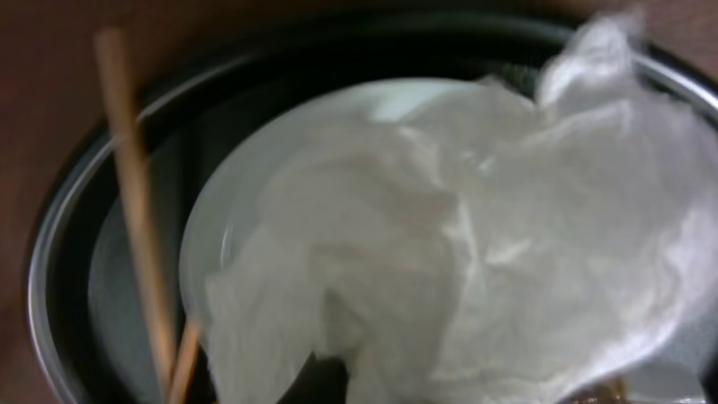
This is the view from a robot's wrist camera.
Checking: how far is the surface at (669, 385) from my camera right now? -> Looks like 19cm.
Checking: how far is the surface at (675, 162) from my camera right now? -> Looks like 14cm.
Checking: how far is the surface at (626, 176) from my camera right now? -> Looks like 14cm.
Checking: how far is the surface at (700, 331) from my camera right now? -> Looks like 18cm.
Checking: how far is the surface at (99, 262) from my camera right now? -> Looks like 17cm.
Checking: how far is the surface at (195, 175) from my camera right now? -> Looks like 15cm.
